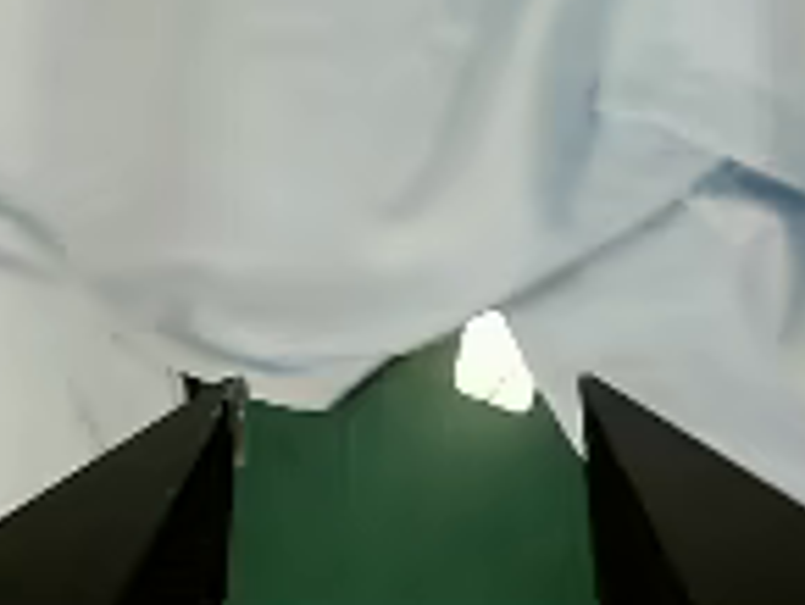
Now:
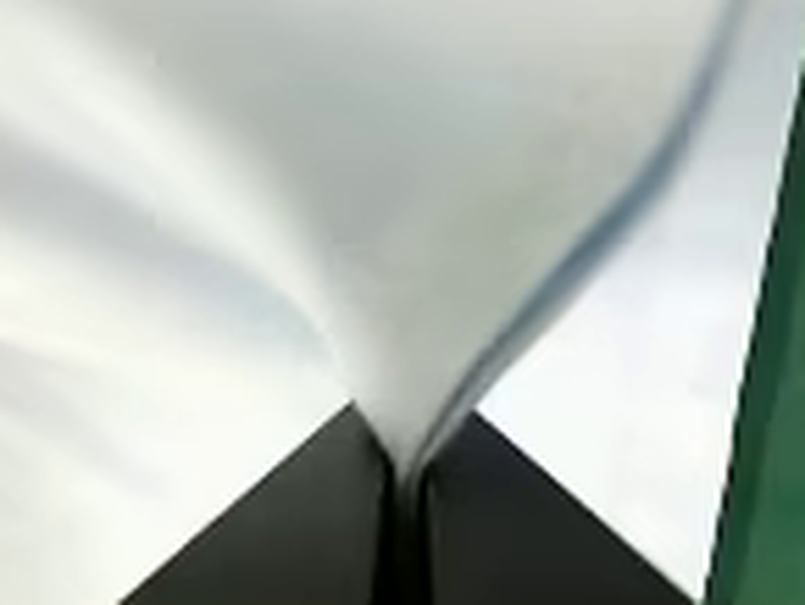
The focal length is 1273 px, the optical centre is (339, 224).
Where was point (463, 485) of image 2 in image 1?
on the gripper
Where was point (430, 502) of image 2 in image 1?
on the gripper
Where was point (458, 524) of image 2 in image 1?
on the gripper
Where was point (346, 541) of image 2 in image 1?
on the gripper
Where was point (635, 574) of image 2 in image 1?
on the gripper
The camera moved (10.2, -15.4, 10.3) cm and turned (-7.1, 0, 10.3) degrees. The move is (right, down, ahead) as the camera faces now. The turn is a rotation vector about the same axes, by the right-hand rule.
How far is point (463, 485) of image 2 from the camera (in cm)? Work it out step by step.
Match in image 1: it moves with the camera, so can't triangulate
Depth ≈ 13.4 cm
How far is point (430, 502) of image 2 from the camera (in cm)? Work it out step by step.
Match in image 1: it moves with the camera, so can't triangulate
Depth ≈ 13.4 cm
